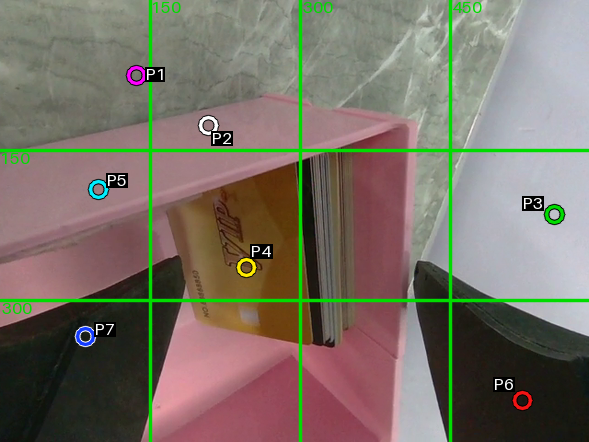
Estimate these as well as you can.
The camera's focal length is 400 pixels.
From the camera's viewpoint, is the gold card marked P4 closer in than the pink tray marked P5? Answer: No.
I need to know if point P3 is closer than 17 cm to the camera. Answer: No.
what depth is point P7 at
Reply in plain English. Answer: Depth: 9 cm.
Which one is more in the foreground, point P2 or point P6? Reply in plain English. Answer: Point P6 is the nearer one.
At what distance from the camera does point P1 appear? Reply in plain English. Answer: The depth is 13 cm.
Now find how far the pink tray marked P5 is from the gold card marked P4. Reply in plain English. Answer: I'd say 6 cm.
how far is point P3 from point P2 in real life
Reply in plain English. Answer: The distance is about 26 cm.
